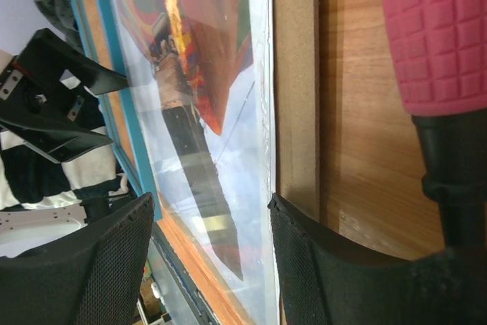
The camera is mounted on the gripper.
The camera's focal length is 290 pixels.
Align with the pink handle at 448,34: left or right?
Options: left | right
right
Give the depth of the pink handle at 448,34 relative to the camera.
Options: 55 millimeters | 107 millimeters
55 millimeters
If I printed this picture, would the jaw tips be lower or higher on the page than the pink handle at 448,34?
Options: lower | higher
lower
